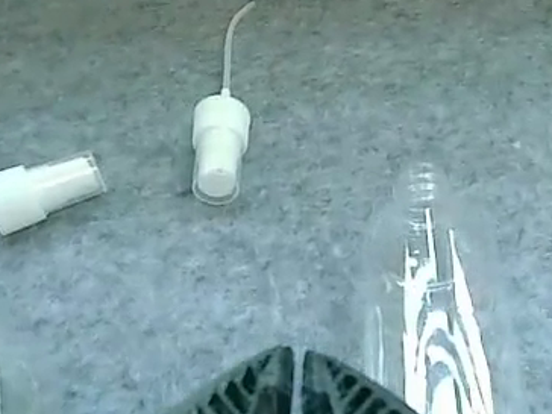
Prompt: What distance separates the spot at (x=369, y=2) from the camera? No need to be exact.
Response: 350 millimetres

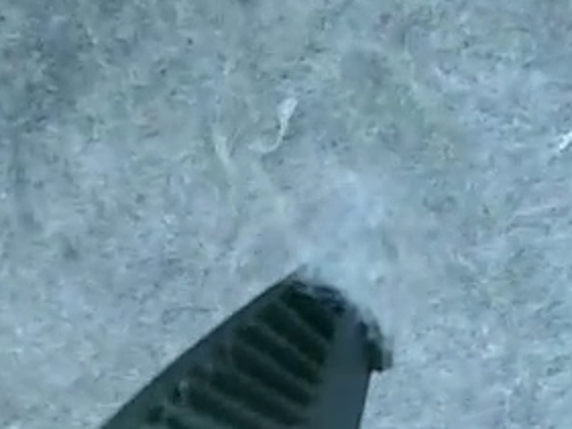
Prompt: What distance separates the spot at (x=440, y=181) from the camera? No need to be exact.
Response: 217 millimetres

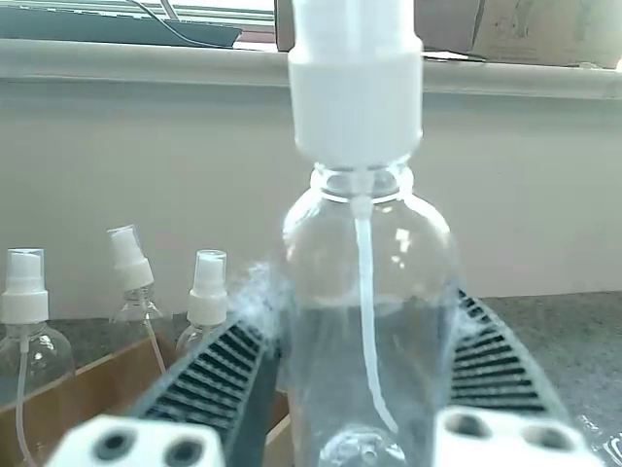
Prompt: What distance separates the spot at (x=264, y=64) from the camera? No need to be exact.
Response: 391 millimetres

